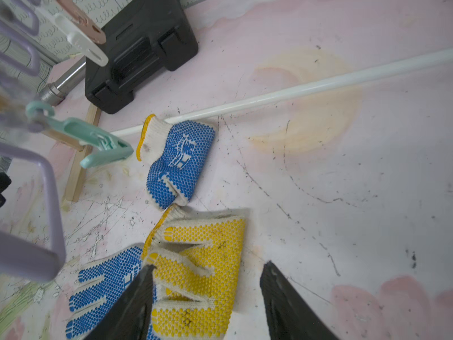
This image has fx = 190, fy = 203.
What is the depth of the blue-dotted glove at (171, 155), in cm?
26.1
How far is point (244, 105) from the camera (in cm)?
25.7
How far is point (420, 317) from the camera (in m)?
0.15
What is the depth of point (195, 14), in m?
0.40
